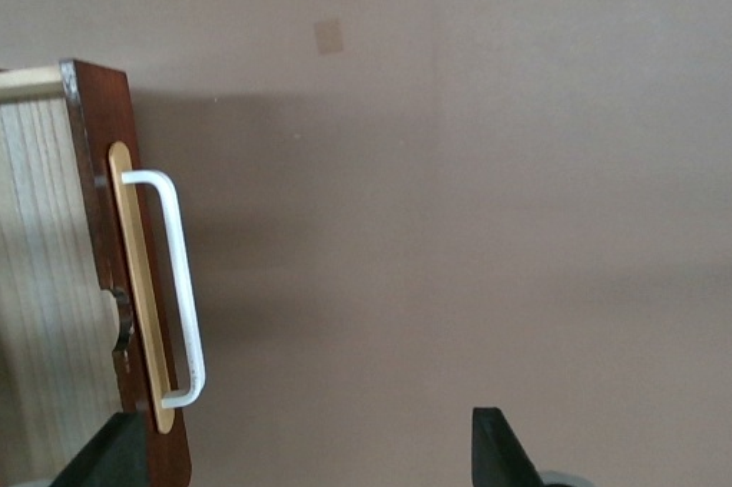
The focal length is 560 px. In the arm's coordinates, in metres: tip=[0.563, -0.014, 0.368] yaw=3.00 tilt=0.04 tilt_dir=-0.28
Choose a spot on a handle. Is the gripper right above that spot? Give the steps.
Handle: pixel (179, 398)
Going straight down, the gripper lands at: (343, 206)
Error right in the picture ≈ -0.111 m
Error up in the picture ≈ -0.113 m
Picture right, in the arm's axes = (cos(yaw), sin(yaw)) = (cos(3.00), sin(3.00)) = (-0.990, 0.141)
Picture up, in the arm's axes = (-sin(yaw), cos(yaw)) = (-0.141, -0.990)
Move = error right · picture right + error up · picture up = -0.111 · (-0.990, 0.141) + (-0.113) · (-0.141, -0.990) = (0.126, 0.096) m
Goal = tip + move = (0.563, -0.014) + (0.126, 0.096) = (0.689, 0.082) m
Distance to move = √(0.126² + 0.096²) = 0.158 m
Lined up (within 0.02 m)? 0.158 ≥ 0.02, so no
